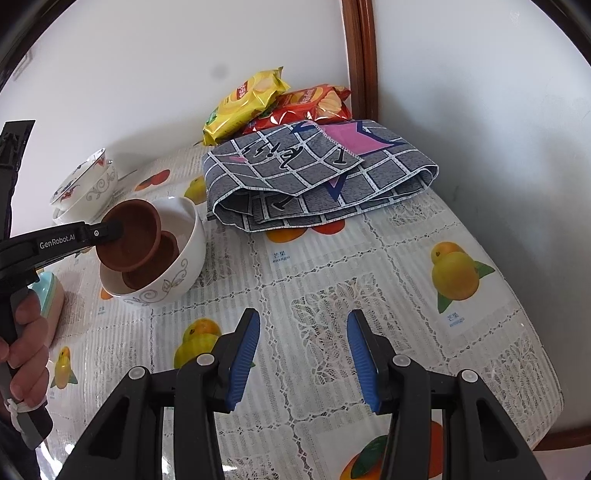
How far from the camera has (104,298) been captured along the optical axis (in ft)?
0.755

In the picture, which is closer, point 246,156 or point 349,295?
point 349,295

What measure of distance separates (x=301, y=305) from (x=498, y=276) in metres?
0.202

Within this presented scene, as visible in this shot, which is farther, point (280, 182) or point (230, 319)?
point (280, 182)

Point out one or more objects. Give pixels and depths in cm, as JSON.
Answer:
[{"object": "white bowl", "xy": [183, 270], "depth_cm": 17.8}, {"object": "brown bowl", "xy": [131, 234], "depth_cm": 19.1}]

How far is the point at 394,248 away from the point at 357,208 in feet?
0.191

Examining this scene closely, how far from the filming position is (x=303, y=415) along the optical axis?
134 millimetres

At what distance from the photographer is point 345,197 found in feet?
0.805

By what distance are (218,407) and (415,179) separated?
27.0cm

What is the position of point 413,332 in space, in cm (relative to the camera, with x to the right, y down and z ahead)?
(9.3, 7.2, 16.1)

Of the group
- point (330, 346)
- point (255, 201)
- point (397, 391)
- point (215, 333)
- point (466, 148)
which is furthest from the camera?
point (466, 148)

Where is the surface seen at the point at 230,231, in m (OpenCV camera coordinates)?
(-0.074, -0.010, 0.261)

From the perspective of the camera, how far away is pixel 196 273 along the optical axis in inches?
7.86

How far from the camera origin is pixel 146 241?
0.635 feet

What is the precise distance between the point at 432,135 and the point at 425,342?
388 mm

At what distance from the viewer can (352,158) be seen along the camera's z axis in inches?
10.61

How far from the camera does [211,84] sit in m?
0.422

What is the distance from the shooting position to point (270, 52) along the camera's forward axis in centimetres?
40.7
